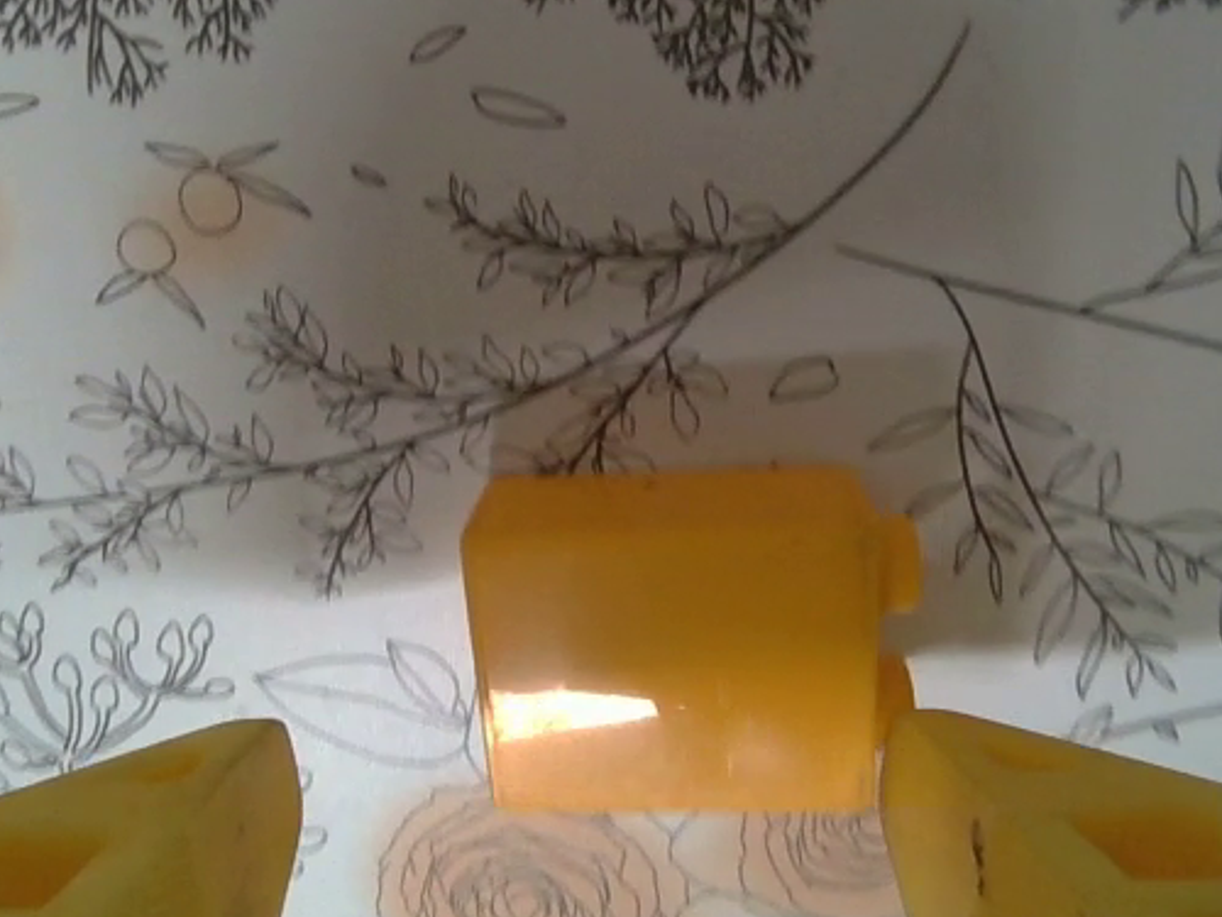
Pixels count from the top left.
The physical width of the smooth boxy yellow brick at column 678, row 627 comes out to 3.8 cm.
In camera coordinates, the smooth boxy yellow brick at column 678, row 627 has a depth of 9.0 cm.
